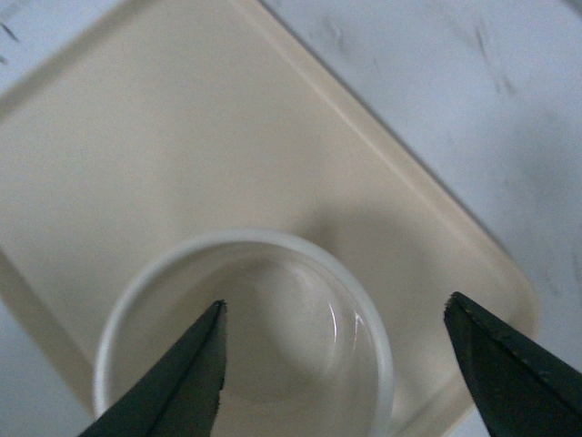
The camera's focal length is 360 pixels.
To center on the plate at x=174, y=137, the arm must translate left.
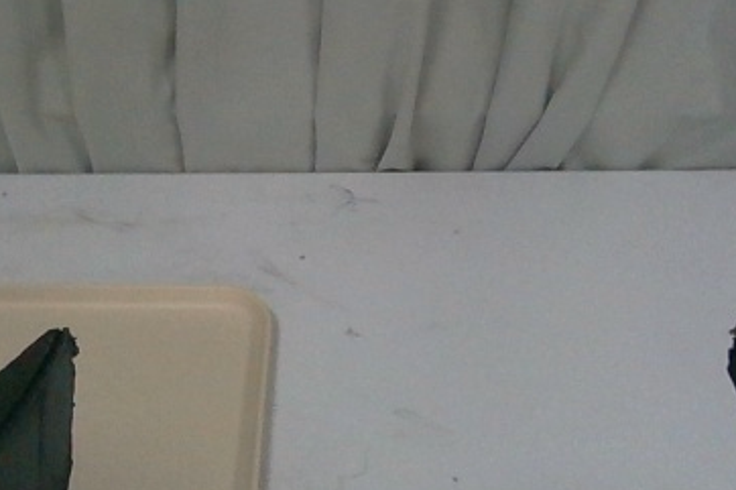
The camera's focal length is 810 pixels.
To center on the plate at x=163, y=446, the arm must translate left.
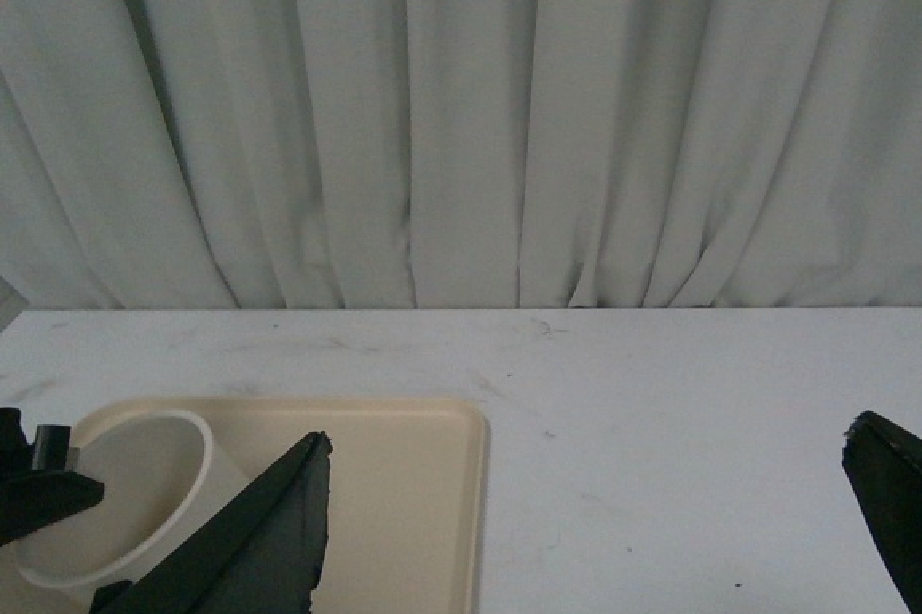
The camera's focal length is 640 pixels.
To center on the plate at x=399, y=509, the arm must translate left.
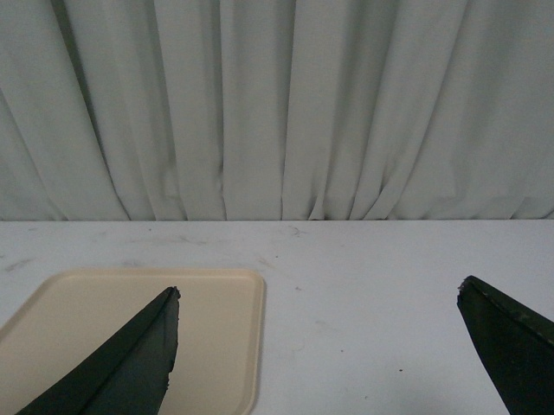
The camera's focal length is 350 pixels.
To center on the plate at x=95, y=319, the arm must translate left.
